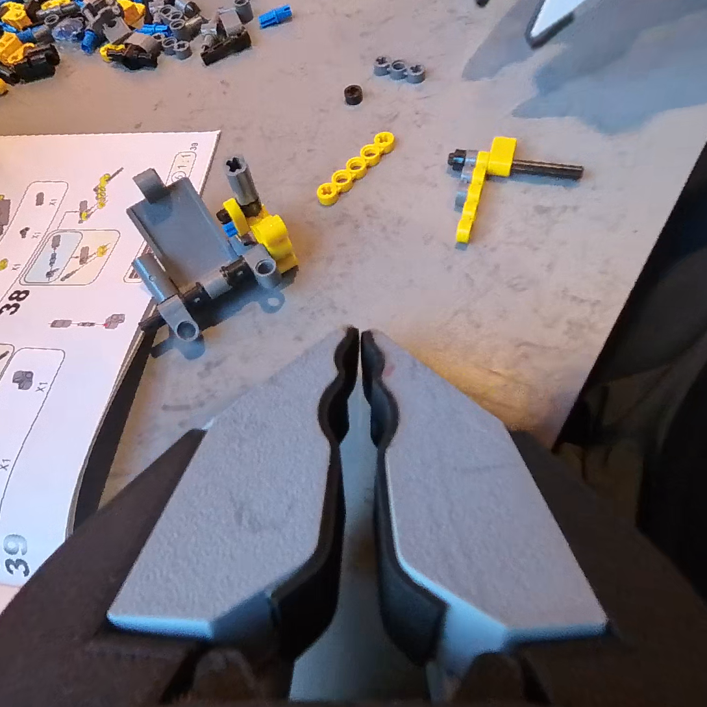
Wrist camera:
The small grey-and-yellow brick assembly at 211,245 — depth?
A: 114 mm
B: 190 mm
B
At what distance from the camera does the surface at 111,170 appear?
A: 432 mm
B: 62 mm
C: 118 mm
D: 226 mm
D
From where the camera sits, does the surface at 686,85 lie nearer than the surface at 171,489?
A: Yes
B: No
B
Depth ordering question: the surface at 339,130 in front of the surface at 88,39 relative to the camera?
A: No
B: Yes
B
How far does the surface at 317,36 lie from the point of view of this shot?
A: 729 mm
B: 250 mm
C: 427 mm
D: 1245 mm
B
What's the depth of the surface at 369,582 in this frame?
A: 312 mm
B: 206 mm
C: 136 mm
C
